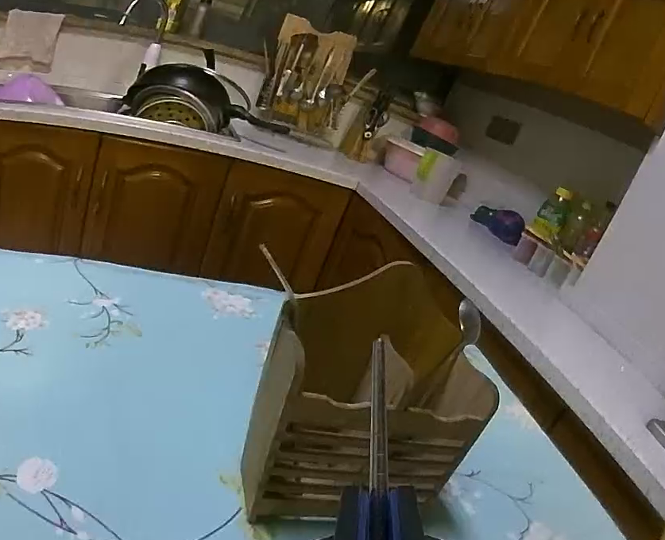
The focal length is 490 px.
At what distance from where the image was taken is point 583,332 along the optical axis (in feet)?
2.907

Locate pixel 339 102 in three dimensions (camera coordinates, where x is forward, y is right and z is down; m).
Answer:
(1.661, 0.015, -0.596)

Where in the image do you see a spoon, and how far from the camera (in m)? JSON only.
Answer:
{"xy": [469, 318], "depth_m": 0.375}

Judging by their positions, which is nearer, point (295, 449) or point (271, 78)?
point (295, 449)

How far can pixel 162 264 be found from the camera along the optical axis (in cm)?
133.6

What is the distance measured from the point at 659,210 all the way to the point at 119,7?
180.2 centimetres

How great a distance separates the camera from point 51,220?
1.166 m

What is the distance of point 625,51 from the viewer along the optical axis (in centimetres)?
93.4

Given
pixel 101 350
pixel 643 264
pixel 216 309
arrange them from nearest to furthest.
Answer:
pixel 101 350
pixel 216 309
pixel 643 264

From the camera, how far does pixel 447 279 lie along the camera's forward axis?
36.92 inches

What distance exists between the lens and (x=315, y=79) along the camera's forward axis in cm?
158.7

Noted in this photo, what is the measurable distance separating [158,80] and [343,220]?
68.2 centimetres

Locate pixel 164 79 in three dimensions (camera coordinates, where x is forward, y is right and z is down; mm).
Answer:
(1249, -470, -551)

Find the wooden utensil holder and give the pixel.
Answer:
[364,445]

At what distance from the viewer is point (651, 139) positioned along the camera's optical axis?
3.233ft

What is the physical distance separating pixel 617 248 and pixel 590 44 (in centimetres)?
55.2

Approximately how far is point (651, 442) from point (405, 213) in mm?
807

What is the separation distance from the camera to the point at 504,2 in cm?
140.0

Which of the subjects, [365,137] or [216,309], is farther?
[365,137]
